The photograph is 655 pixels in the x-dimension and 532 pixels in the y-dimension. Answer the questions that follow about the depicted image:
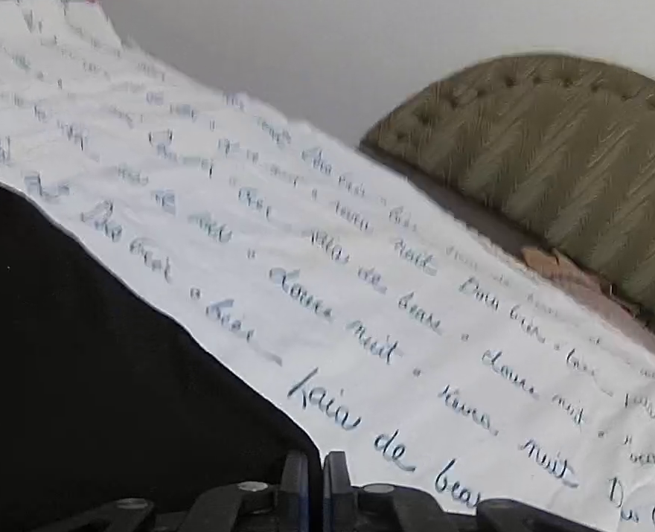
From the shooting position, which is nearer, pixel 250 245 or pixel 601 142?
pixel 250 245

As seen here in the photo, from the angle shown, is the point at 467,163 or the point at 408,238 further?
the point at 467,163

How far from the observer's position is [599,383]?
14.80 inches

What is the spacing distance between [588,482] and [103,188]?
0.346m

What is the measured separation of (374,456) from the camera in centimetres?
23.3

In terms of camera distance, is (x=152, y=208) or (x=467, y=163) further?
(x=467, y=163)

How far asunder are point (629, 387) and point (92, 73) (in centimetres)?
57.7

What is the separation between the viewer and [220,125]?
488 millimetres

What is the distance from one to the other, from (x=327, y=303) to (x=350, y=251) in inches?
2.97

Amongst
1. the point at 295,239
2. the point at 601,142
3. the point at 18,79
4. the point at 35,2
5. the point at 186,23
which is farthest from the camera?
the point at 186,23

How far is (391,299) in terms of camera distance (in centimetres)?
35.9

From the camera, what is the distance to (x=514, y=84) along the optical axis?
0.788m

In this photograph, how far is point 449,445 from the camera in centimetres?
26.0

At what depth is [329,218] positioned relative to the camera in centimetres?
42.3

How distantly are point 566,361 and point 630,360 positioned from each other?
0.338 feet

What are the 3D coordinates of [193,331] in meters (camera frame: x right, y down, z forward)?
(-0.063, 0.030, 0.254)

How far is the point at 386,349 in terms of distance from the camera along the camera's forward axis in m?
0.308

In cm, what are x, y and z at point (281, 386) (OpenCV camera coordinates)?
(-2.1, 5.5, 24.7)

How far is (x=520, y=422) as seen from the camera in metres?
0.300

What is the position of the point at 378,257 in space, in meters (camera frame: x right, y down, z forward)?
(0.037, -0.007, 0.401)

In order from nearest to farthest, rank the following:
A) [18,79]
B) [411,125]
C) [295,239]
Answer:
[295,239]
[18,79]
[411,125]

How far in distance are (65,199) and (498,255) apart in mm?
385

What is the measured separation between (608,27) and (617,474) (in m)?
0.729
